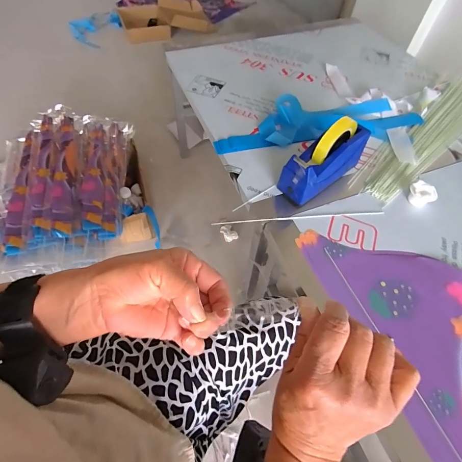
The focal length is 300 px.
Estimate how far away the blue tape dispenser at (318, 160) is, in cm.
61.8
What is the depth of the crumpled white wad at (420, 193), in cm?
63.2
